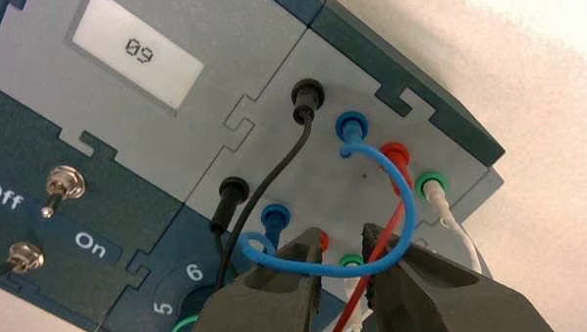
Query: Compute the depth difference, the spot at pixel (x=529, y=169) minus the spot at pixel (x=219, y=202). Roughly is fine. Tell me briefly.
Result: Around 90 mm, I think.
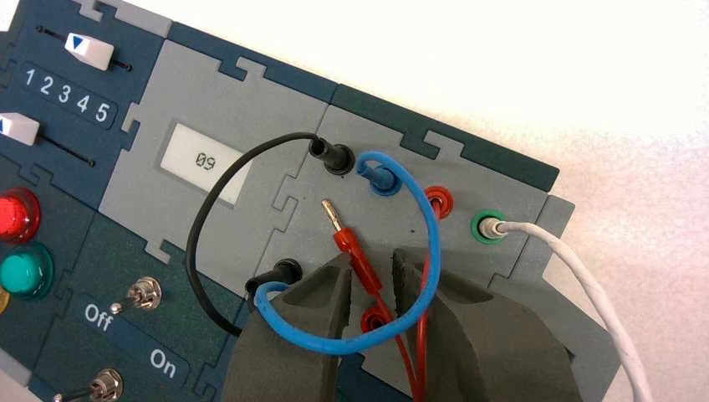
Query: Compute the depth difference, the green socket near (x=487, y=225) minus the spot at pixel (x=285, y=339). Roughly is fine. Tell me briefly.
Result: Around 65 mm, I think.
